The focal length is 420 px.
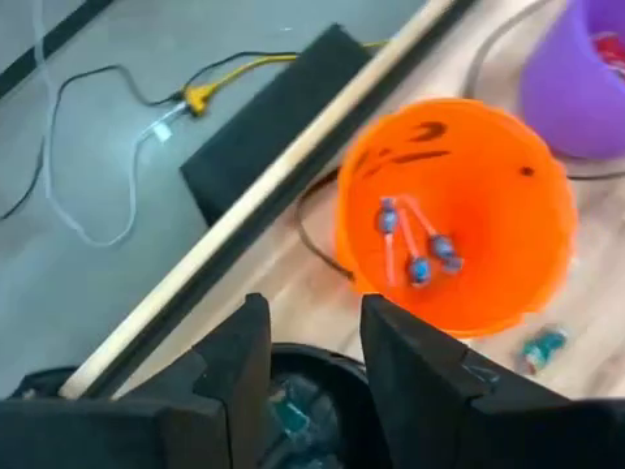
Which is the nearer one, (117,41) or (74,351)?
(74,351)

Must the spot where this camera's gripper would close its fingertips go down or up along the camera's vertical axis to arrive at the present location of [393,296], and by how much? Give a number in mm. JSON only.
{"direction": "down", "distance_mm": 40}

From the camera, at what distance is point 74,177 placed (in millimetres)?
1273

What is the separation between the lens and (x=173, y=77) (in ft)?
4.479

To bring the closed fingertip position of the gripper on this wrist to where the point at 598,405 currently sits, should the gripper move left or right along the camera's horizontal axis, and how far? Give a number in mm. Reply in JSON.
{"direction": "right", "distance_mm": 24}

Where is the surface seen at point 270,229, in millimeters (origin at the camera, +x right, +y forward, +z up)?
(-45, 436, 5)

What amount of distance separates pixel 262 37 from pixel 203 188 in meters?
0.849

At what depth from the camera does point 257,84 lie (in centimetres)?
138.0

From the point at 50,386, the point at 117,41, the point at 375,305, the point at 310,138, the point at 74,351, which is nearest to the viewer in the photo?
the point at 375,305

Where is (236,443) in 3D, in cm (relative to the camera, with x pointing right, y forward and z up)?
(-1.2, 6.3, -3.2)

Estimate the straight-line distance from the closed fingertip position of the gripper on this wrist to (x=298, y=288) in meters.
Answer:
0.320

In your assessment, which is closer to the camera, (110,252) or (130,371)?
(130,371)

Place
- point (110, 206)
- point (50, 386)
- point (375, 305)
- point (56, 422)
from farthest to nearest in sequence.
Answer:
1. point (110, 206)
2. point (50, 386)
3. point (375, 305)
4. point (56, 422)

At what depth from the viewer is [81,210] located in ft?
4.113

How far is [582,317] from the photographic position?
443 mm

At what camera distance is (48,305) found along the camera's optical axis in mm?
1190

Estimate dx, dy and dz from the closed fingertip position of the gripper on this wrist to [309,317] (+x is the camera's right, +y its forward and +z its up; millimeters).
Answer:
(-5, 313, -63)

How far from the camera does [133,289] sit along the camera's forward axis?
47.94 inches

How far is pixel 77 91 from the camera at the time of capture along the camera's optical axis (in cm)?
133.2

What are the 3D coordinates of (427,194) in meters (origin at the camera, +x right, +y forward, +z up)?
(0.116, 0.440, 0.040)

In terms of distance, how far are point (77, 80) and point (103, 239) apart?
0.556 m

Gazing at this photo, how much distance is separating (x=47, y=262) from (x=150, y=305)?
40.77 inches

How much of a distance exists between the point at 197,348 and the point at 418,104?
30.0cm

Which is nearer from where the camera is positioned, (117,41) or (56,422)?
(56,422)

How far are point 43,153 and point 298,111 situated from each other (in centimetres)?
94.3

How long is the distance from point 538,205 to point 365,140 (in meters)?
0.148

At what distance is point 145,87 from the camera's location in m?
1.350
